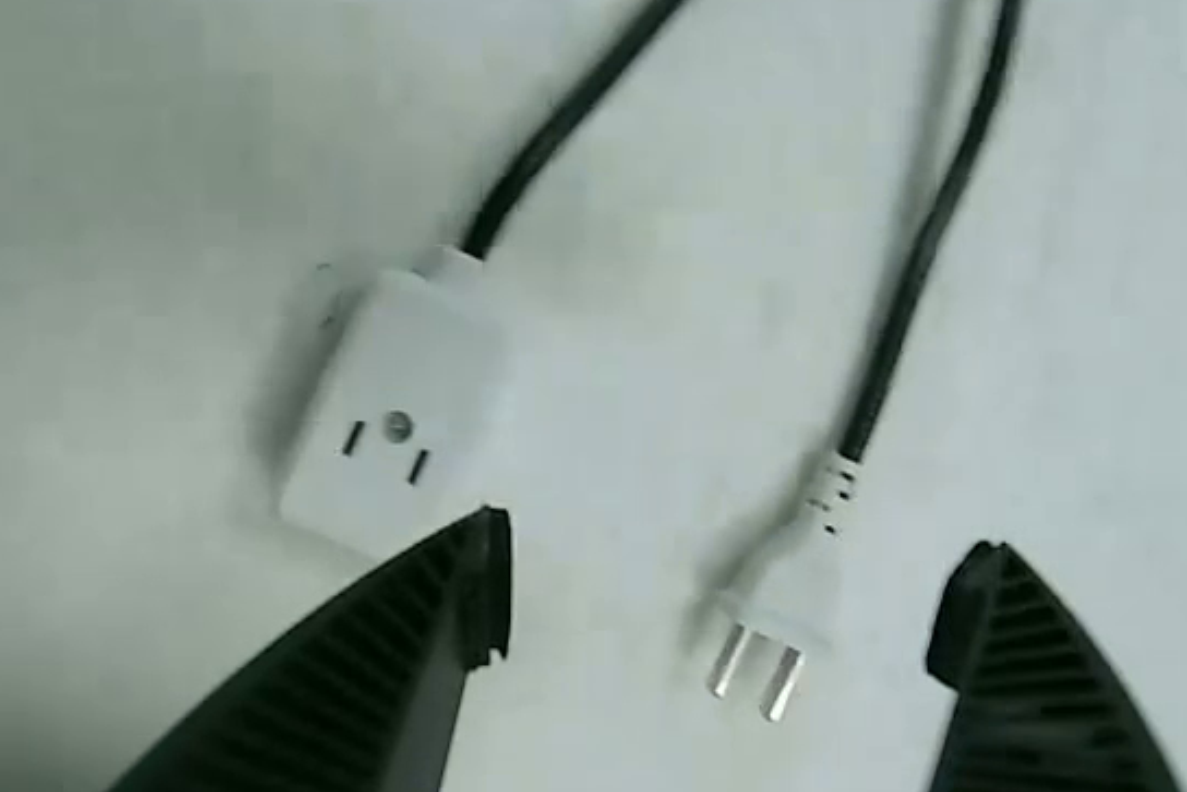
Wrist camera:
Longest side of the plug at x=413, y=376 — how long?
=> 2.2 in
how wide the plug at x=413, y=376 is?
=> 1.1 in
Give me the depth of the plug at x=413, y=376.
=> 6.5 in
